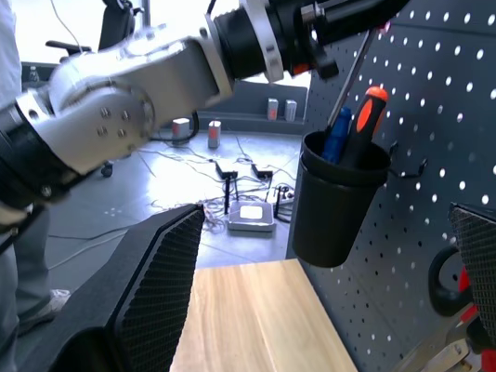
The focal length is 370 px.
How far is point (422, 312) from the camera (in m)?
0.325
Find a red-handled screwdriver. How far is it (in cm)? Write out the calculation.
Pixel: (372, 111)
Edge pixels: (352, 122), (374, 132)
Size in the image = √((374 − 352)² + (132 − 122)²) = 24 px
True size ≈ 2.1 cm
Depth = focal length × true size / size in the image = 370 × 2.1 / 24 = 32.4 cm
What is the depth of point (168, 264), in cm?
7.7
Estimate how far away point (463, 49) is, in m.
0.273
